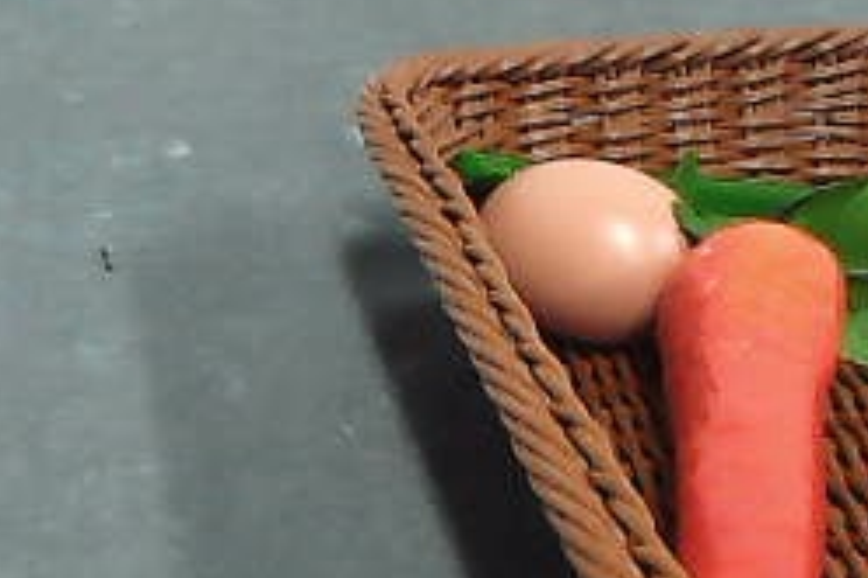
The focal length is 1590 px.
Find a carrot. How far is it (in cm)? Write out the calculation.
Pixel: (750, 306)
Opposite edges: (678, 455), (824, 467)
Apparent size = sqrt((824 - 678)^2 + (467 - 455)^2) = 146 px
True size ≈ 2.9 cm
Distance from the camera = focal length * true size / apparent size = 1590 * 2.9 / 146 = 31.6 cm
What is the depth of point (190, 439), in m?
0.39
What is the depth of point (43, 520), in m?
0.37
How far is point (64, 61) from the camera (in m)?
0.63
